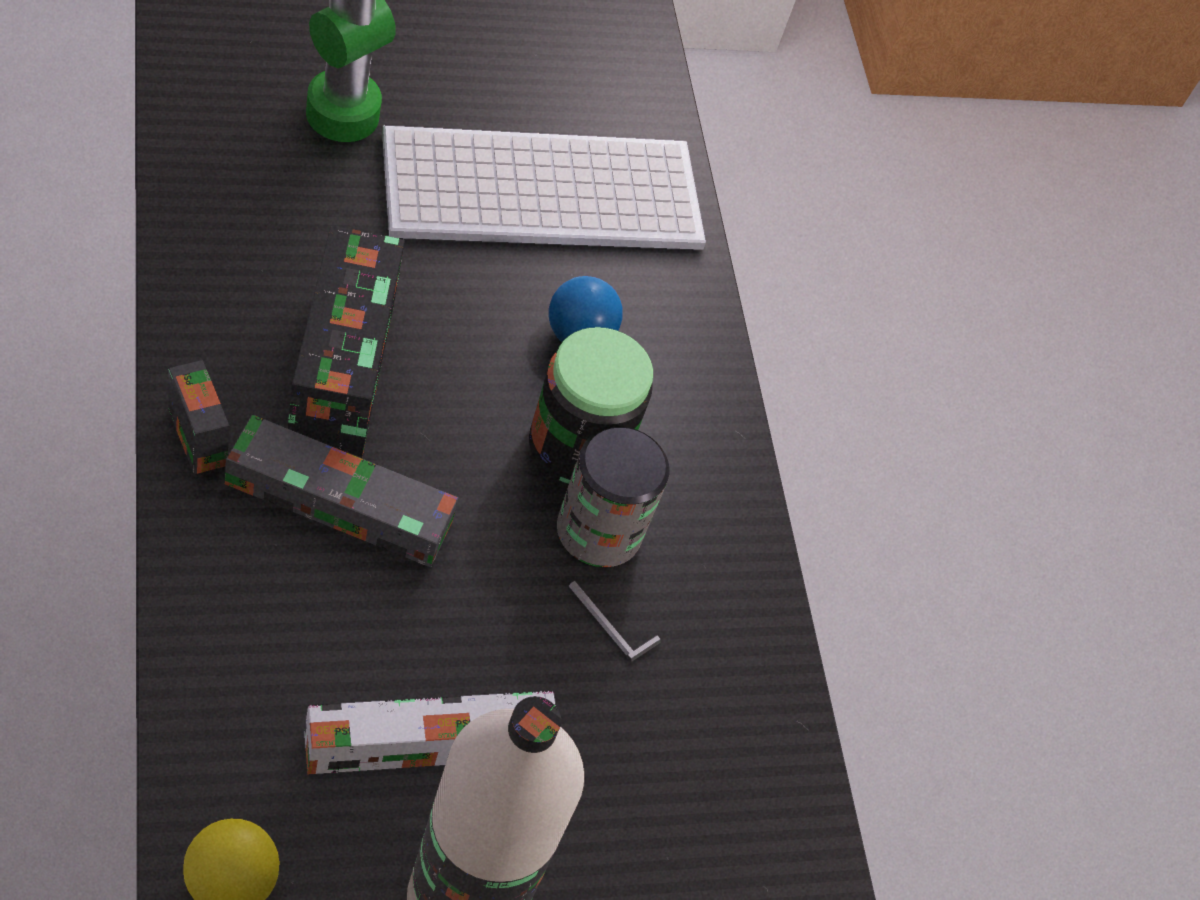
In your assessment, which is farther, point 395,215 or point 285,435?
point 395,215

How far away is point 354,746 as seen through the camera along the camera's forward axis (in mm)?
1333

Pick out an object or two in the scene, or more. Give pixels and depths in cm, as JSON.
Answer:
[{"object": "ball", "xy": [231, 862], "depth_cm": 124.8}, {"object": "box", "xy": [340, 490], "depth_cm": 146.0}]

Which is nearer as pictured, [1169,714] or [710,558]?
[710,558]

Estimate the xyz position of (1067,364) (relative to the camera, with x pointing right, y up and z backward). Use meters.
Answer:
(0.728, 0.133, -2.813)

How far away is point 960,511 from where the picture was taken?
102.90 inches

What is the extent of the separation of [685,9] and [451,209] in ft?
4.598

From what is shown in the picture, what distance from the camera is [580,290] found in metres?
1.592

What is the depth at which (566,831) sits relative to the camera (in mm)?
1379

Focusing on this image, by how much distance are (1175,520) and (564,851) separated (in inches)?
62.78

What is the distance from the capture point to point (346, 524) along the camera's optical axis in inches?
58.00

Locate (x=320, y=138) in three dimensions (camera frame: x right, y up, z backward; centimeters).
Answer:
(-26.6, 29.6, -171.6)

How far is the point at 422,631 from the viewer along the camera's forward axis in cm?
144.9

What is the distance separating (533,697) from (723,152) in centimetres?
195.0

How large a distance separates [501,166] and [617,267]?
0.149 meters

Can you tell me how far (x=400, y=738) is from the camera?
134.2cm

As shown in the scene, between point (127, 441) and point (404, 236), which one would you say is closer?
point (404, 236)

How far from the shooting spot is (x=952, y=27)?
9.682 feet
